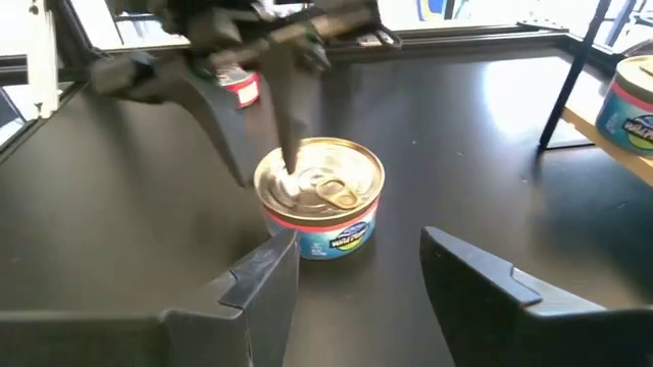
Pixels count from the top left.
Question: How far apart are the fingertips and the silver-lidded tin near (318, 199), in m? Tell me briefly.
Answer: The silver-lidded tin near (318, 199) is 0.092 m away.

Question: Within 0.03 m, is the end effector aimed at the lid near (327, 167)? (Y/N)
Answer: Y

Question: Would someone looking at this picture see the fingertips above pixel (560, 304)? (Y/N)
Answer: Y.

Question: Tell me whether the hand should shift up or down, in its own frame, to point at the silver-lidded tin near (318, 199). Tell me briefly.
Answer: The gripper should go down.

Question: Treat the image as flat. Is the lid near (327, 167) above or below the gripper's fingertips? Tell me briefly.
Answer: In the image, the lid near (327, 167) is above the gripper's fingertips.

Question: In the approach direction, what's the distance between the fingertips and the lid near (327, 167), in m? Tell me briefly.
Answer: 0.110 m or so.

